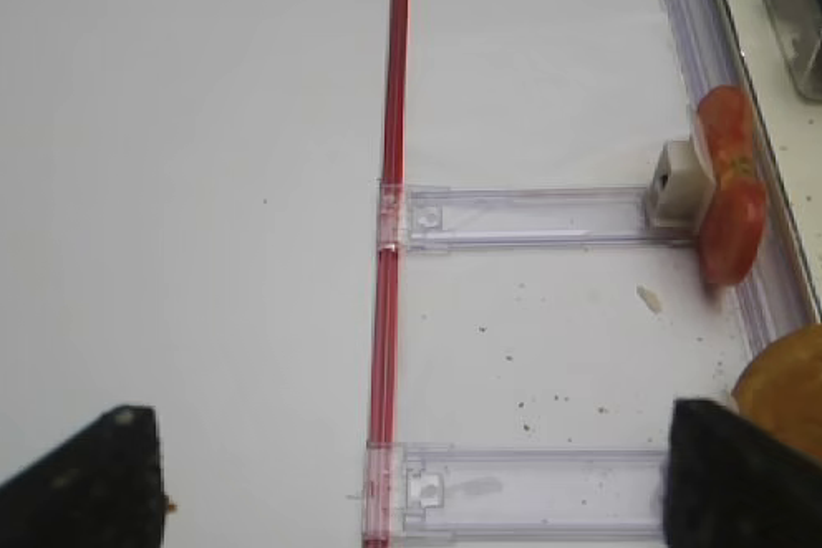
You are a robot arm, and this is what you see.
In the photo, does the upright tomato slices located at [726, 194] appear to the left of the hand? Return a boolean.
false
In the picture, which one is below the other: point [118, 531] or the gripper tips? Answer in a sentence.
Point [118, 531] appears below the gripper tips in the picture.
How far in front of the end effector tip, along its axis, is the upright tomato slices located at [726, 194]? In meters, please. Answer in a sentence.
For the fingertips to be even with the upright tomato slices located at [726, 194], the arm must advance 0.234 m.
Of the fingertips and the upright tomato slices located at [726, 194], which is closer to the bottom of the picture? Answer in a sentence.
The fingertips are nearer the bottom of the picture than the upright tomato slices located at [726, 194].
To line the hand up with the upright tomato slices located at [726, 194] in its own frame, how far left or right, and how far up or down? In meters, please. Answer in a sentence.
In the end effector's frame, pointing the fingers straight at the upright tomato slices located at [726, 194] calls for a shift of 0.137 m to the right and 0.027 m down.
